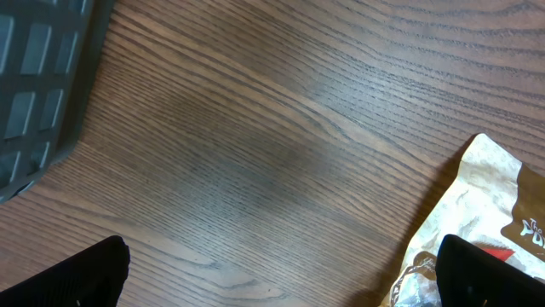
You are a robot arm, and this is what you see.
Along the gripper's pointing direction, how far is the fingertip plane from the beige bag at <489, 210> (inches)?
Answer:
About 3.3 inches.
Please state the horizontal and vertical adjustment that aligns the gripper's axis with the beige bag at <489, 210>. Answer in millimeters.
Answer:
Shift 150 millimeters to the right and 46 millimeters down.
